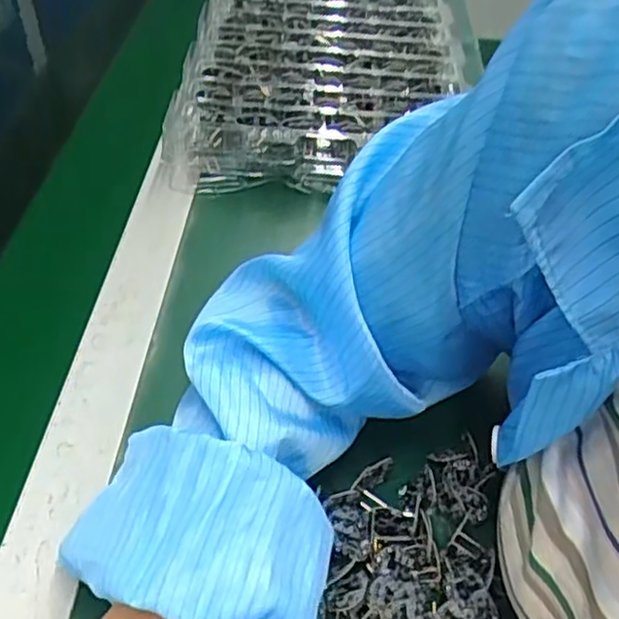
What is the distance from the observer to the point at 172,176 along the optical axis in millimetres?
611

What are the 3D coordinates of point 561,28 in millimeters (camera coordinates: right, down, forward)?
(90, -101, 258)

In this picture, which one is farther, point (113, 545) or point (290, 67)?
point (290, 67)

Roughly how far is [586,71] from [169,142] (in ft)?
1.44

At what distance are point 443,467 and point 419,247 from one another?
16.3 centimetres

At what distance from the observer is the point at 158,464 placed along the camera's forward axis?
0.32m

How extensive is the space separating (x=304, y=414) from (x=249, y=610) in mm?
121

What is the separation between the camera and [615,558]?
26.7 centimetres

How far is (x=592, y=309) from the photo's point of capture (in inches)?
9.49

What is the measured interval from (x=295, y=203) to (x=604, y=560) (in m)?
0.42

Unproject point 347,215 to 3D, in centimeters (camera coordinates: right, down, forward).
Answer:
(2.0, -4.9, 36.8)

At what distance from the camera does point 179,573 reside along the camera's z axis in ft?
0.93

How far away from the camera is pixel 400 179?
0.34m

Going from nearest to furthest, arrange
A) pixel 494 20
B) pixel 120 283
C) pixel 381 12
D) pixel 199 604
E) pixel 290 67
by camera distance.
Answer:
pixel 199 604 → pixel 120 283 → pixel 290 67 → pixel 381 12 → pixel 494 20

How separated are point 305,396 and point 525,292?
0.14 m

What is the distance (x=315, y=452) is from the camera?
15.01 inches

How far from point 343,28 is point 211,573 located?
0.65 meters

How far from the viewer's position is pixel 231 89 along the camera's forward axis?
0.65 metres

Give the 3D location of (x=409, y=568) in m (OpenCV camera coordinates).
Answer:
(0.052, 0.135, 0.360)

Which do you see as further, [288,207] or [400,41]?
[400,41]

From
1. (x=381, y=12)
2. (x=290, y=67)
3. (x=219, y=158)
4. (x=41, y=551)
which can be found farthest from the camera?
(x=381, y=12)

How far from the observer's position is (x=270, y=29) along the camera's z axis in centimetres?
75.8

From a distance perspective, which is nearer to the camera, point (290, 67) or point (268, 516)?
point (268, 516)
